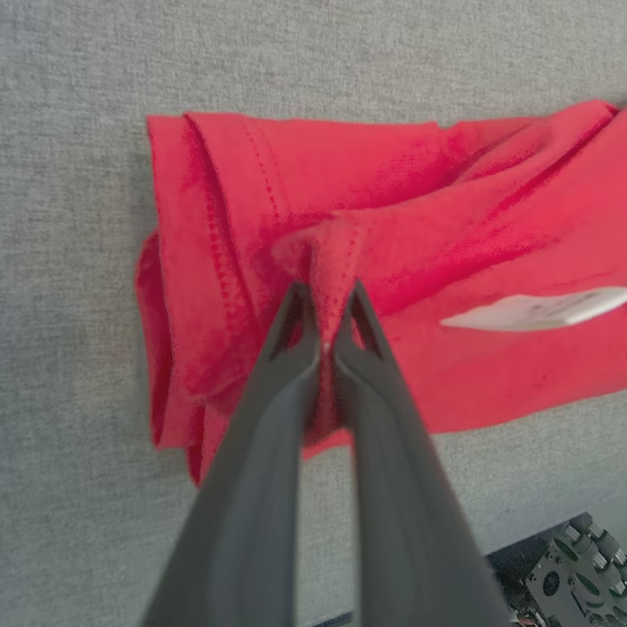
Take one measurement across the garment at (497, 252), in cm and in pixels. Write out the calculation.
Actual size ≈ 12.5 cm
Edges: (487, 120), (510, 419)
Size in the image = √((510 - 487)² + (419 - 120)²) = 300 px
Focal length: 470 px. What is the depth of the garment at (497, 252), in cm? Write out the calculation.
Depth = focal length × actual size / size in the image = 470 × 12.5 / 300 = 19.6 cm
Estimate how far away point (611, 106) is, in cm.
21.4
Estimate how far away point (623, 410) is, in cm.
24.5
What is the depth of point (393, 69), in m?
0.177
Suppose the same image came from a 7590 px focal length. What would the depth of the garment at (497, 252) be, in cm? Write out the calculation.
Depth = focal length × actual size / size in the image = 7590 × 12.5 / 300 = 316.2 cm
